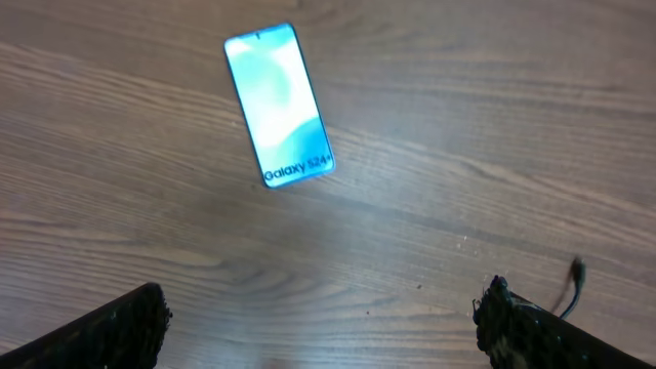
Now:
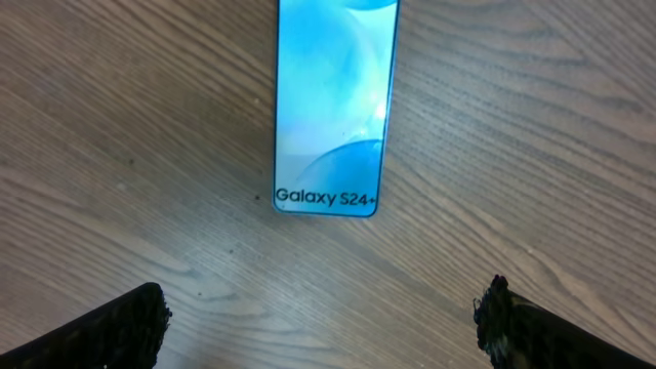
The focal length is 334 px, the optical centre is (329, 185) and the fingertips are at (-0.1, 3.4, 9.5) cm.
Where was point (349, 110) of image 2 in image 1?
[291, 106]
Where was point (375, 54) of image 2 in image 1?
[294, 70]
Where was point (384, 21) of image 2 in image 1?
[292, 50]
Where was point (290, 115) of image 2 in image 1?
[257, 123]
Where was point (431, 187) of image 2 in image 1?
[364, 137]
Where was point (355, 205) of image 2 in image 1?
[319, 165]
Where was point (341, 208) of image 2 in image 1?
[311, 171]
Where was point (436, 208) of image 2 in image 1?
[374, 150]
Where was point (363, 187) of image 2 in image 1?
[319, 150]
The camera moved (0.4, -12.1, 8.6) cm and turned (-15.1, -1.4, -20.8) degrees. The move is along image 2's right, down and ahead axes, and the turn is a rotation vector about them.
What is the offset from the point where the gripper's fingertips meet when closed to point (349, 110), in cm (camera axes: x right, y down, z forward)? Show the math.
Match in image 1: (291, 106)
Lens distortion: small
Corrected for the turn = (291, 106) rotated by (15.1, 1.4, 20.8) degrees = (346, -2)
Parallax in y = -2 - 110 = -112 px
Pixels from centre = -2 - 185 = -187 px
Depth = (focal length * move down - pixels from centre * move ahead) / parallax = (334 * (-12.1) - (-187) * 8.6) / (-112) = (-4041.4 - (-1608.2)) / (-112) = -2433.2 / (-112) = 21.7 cm
Right of the camera = (x - centre x) * depth / focal length = (349 - 329) * 21.7 / 334 = 1.3 cm
Down from the camera = (y - centre y) * depth / focal length = (110 - 185) * 21.7 / 334 = -4.9 cm
Offset = (right, down, depth) - fingertips = (1.3, -4.9, 21.7) - (-0.1, 3.4, 9.5) = (1.4, -8.3, 12.2) cm
Between the fingers? no
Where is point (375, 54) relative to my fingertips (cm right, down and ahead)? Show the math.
Match in image 1: (294, 70)
Lens distortion: small
Corrected for the turn = (294, 70) rotated by (15.1, 1.4, 20.8) degrees = (364, -43)
Parallax in y = -43 - 54 = -97 px
Pixels from centre = -43 - 185 = -228 px
Depth = (focal length * move down - pixels from centre * move ahead) / parallax = (334 * (-12.1) - (-228) * 8.6) / (-97) = (-4041.4 - (-1960.8)) / (-97) = -2080.6 / (-97) = 21.4 cm
Right of the camera = (x - centre x) * depth / focal length = (375 - 329) * 21.4 / 334 = 2.9 cm
Down from the camera = (y - centre y) * depth / focal length = (54 - 185) * 21.4 / 334 = -8.4 cm
Offset = (right, down, depth) - fingertips = (2.9, -8.4, 21.4) - (-0.1, 3.4, 9.5) = (3.0, -11.8, 11.9) cm
Between the fingers? no
